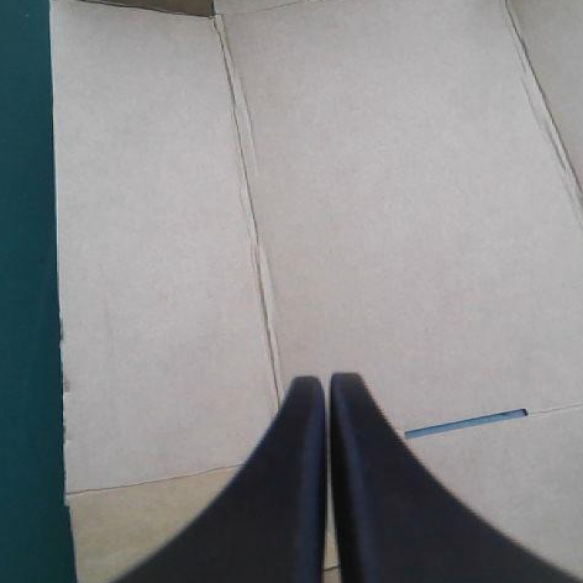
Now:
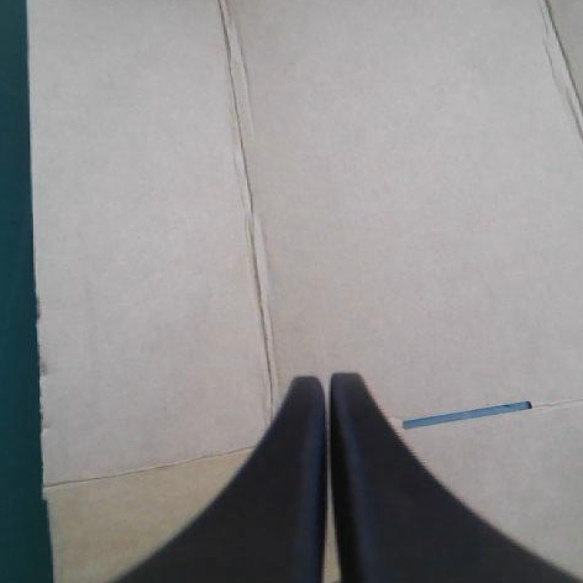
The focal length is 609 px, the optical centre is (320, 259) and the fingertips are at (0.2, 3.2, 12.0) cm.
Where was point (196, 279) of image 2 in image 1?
[206, 303]
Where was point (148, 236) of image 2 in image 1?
[162, 264]
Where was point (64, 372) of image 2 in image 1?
[86, 388]
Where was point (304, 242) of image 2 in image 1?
[306, 268]
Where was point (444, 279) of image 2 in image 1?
[438, 297]
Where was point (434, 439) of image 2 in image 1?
[435, 447]
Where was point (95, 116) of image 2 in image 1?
[113, 158]
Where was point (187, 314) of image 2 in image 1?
[198, 335]
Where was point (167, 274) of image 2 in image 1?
[179, 299]
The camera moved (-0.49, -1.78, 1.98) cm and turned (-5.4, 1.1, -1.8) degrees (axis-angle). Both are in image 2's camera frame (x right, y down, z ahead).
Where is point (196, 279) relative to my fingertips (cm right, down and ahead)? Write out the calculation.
In image 1: (206, 303)
Lens distortion: small
With the camera's turn undone = (206, 303) rotated by (5.4, -1.1, 1.8) degrees = (194, 242)
Disparity in y = 242 - 279 = -37 px
Pixels from centre = 242 - 259 = -17 px
Depth = (focal length · move down - pixels from centre · move ahead) / disparity = (609 · (-1.78) - (-17) · 1.98) / (-37) = (-1084.02 - (-33.66)) / (-37) = -1050.36 / (-37) = 28.4 cm
Right of the camera = (x - centre x) · depth / focal length = (196 - 320) · 28.4 / 609 = -5.8 cm
Down from the camera = (y - centre y) · depth / focal length = (279 - 259) · 28.4 / 609 = 0.9 cm
Offset = (right, down, depth) - fingertips = (-5.8, 0.9, 28.4) - (0.2, 3.2, 12.0) = (-6.0, -2.3, 16.4) cm
Between the fingers? no
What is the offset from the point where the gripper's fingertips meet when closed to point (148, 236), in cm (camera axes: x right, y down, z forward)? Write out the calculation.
In image 1: (162, 264)
Lens distortion: small
With the camera's turn undone = (162, 264) rotated by (5.4, -1.1, 1.8) degrees = (150, 201)
Disparity in y = 201 - 236 = -35 px
Pixels from centre = 201 - 259 = -58 px
Depth = (focal length · move down - pixels from centre · move ahead) / disparity = (609 · (-1.78) - (-58) · 1.98) / (-35) = (-1084.02 - (-114.84)) / (-35) = -969.18 / (-35) = 27.7 cm
Right of the camera = (x - centre x) · depth / focal length = (148 - 320) · 27.7 / 609 = -7.8 cm
Down from the camera = (y - centre y) · depth / focal length = (236 - 259) · 27.7 / 609 = -1.0 cm
Offset = (right, down, depth) - fingertips = (-7.8, -1.0, 27.7) - (0.2, 3.2, 12.0) = (-8.0, -4.2, 15.7) cm
Between the fingers? no
